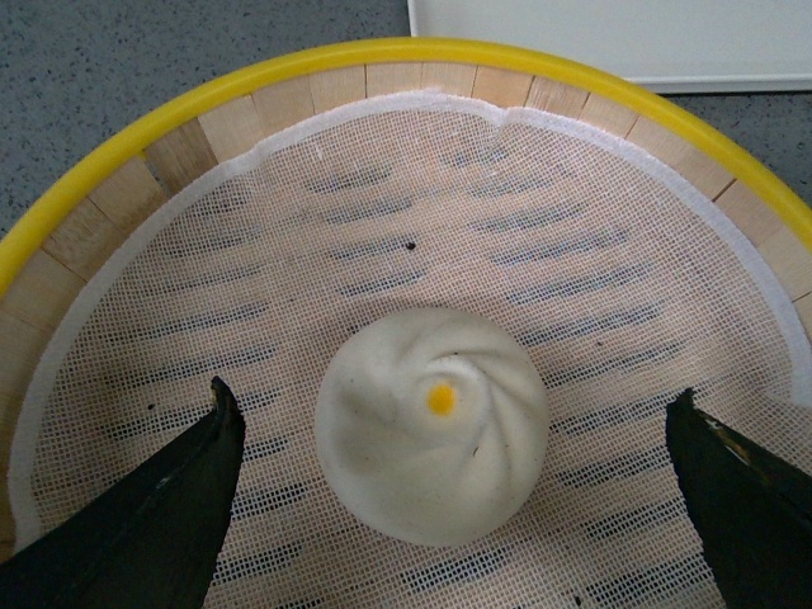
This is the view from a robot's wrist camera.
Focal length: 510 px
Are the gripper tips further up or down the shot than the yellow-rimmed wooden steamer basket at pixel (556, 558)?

up

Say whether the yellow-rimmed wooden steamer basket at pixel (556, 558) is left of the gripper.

no

